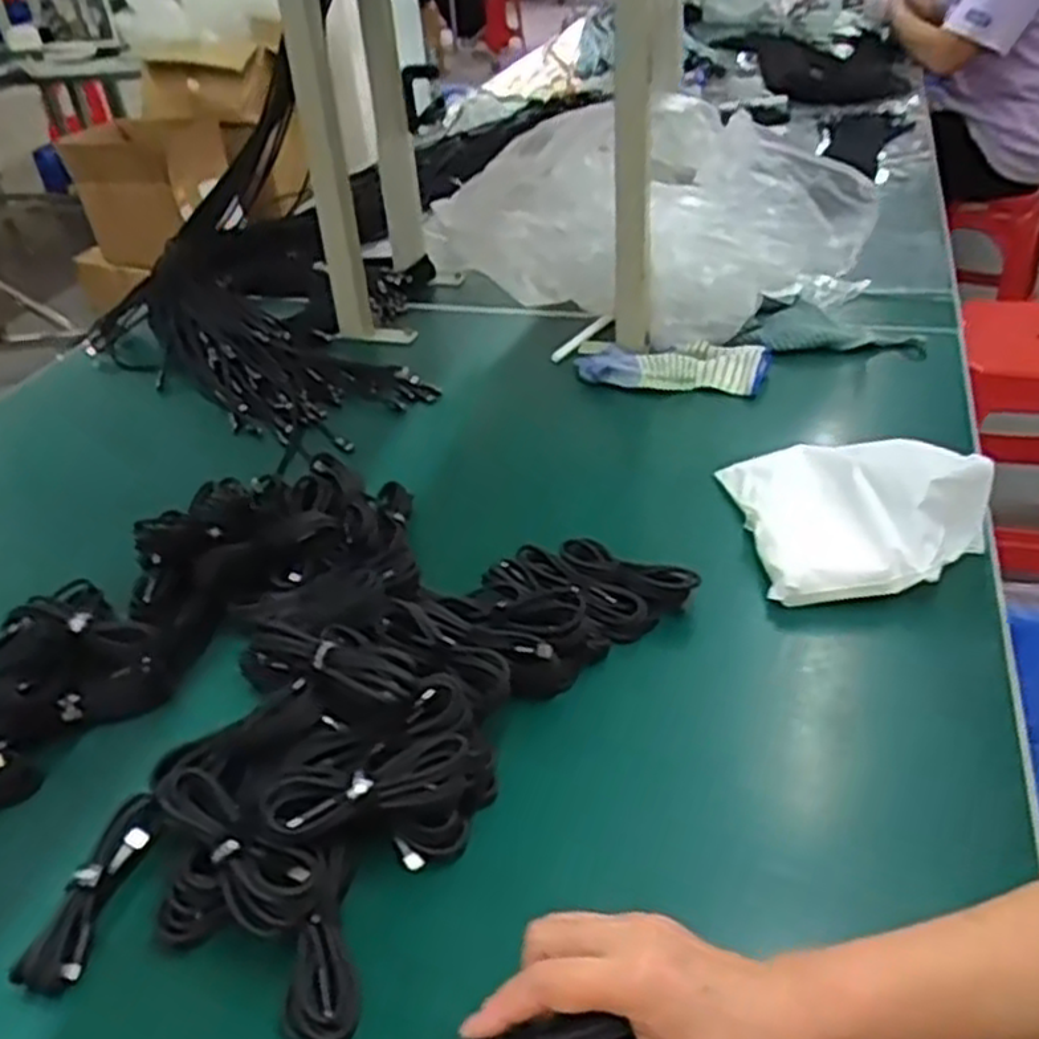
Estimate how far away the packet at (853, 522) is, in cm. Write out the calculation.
Opposite edges: (728, 495), (993, 463)
Physical span: about 20.6 cm
Span in pixels = sqrt((993 - 728)^2 + (495 - 463)^2) = 267 px
Focal length: about 940 px
Depth = focal length * physical span / span in pixels = 940 * 20.6 / 267 = 72.5 cm
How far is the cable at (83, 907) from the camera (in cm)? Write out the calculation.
Opposite edges: (156, 804), (33, 993)
Physical span: about 12.2 cm
Span in pixels = sqrt((156 - 33)^2 + (993 - 804)^2) = 225 px
Depth = focal length * physical span / span in pixels = 940 * 12.2 / 225 = 51.0 cm
